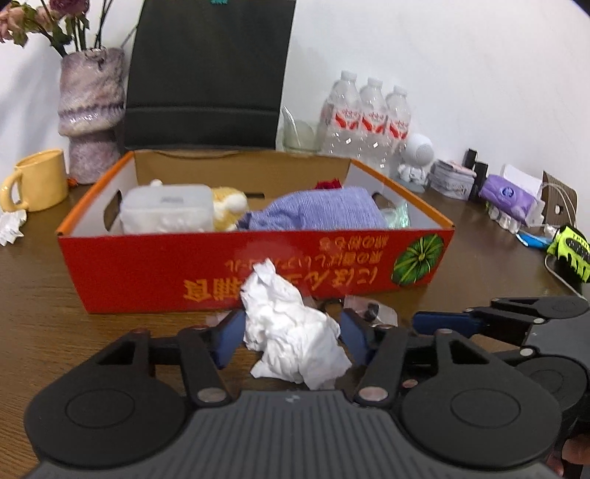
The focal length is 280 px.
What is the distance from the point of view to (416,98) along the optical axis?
551mm

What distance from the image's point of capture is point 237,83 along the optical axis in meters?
0.368

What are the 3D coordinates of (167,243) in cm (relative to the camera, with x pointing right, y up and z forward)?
(-7.7, 0.3, 15.7)

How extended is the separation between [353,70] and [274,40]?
227 millimetres

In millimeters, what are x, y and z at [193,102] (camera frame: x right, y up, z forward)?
(-157, 228, 369)

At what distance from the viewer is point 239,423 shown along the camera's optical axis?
0.049 metres

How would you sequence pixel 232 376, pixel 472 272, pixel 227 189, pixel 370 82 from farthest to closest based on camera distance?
1. pixel 370 82
2. pixel 472 272
3. pixel 227 189
4. pixel 232 376

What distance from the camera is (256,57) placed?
350 millimetres

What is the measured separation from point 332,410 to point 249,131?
430 millimetres

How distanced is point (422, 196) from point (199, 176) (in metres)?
0.474

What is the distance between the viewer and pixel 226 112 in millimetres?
389

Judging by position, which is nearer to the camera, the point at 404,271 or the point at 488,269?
the point at 404,271

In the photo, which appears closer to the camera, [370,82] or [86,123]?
[86,123]

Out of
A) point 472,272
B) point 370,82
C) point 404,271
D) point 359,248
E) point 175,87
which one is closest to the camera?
point 359,248

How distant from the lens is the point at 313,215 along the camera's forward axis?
24.5cm

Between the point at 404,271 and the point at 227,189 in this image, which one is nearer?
the point at 404,271

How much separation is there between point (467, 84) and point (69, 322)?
0.907m

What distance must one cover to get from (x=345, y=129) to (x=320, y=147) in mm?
64

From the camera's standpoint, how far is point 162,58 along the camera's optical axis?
12.47 inches

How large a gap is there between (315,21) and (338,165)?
330 millimetres

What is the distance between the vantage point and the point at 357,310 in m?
0.216

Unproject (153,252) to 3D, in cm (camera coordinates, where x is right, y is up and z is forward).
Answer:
(-8.8, -0.3, 15.7)

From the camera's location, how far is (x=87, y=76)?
27.8 centimetres
